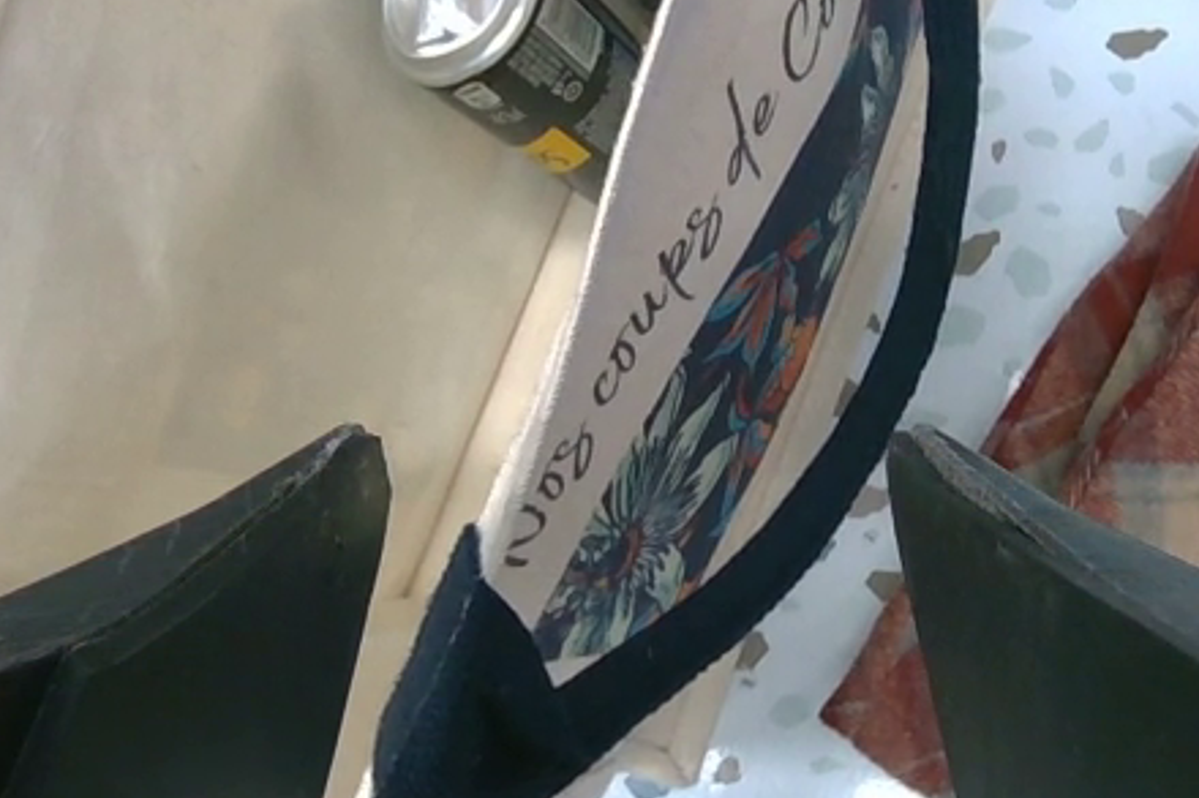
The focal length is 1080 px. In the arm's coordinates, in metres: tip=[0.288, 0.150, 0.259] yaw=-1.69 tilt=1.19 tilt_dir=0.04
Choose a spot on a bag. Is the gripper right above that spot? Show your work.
Bag: pixel (126, 224)
Where the gripper would land: (917, 559)
Error right in the picture ≈ -0.170 m
Error up in the picture ≈ 0.080 m
Picture right, in the arm's axes = (cos(yaw), sin(yaw)) = (cos(-1.69), sin(-1.69)) = (-0.119, -0.993)
Picture up, in the arm's axes = (-sin(yaw), cos(yaw)) = (0.993, -0.119)
Move = error right · picture right + error up · picture up = -0.170 · (-0.119, -0.993) + 0.080 · (0.993, -0.119) = (0.100, 0.159) m
Goal = tip + move = (0.288, 0.150) + (0.100, 0.159) = (0.388, 0.309) m
Length of the move = √(0.100² + 0.159²) = 0.188 m
Lined up (within 0.02 m)? 0.188 ≥ 0.02, so no
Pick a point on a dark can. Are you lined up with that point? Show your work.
Dark can: pixel (491, 20)
Where the gripper would land: (917, 559)
Error right in the picture ≈ -0.081 m
Error up in the picture ≈ 0.139 m
Picture right, in the arm's axes = (cos(yaw), sin(yaw)) = (cos(-1.69), sin(-1.69)) = (-0.119, -0.993)
Picture up, in the arm's axes = (-sin(yaw), cos(yaw)) = (0.993, -0.119)
Move = error right · picture right + error up · picture up = -0.081 · (-0.119, -0.993) + 0.139 · (0.993, -0.119) = (0.148, 0.064) m
Goal = tip + move = (0.288, 0.150) + (0.148, 0.064) = (0.436, 0.214) m
Length of the move = √(0.148² + 0.064²) = 0.161 m
Lined up (within 0.02 m)? 0.161 ≥ 0.02, so no
